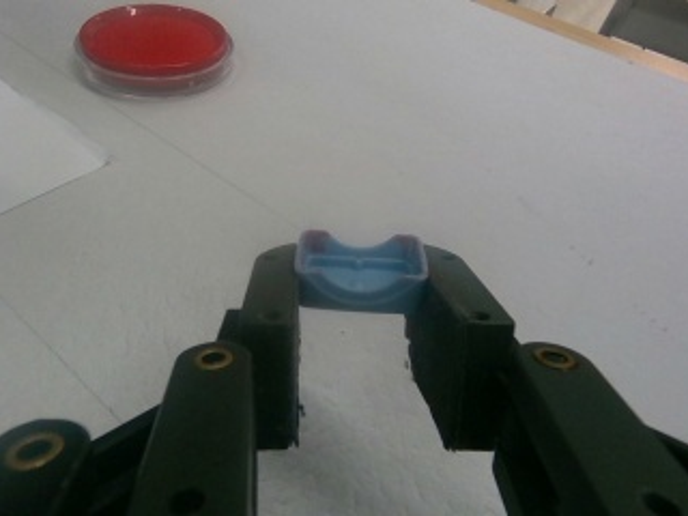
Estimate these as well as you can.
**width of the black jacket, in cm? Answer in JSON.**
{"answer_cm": null}

